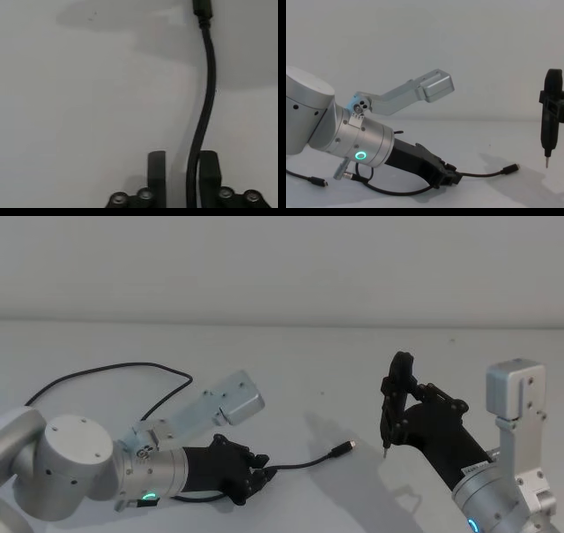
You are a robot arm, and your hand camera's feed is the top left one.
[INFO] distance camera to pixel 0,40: 9in.
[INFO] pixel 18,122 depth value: 8in.
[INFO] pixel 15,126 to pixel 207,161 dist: 4in.
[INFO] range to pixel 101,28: 9in.
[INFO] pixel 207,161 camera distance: 6in.
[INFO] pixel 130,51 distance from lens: 9in.
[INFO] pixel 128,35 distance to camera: 9in.
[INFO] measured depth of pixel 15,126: 8in.
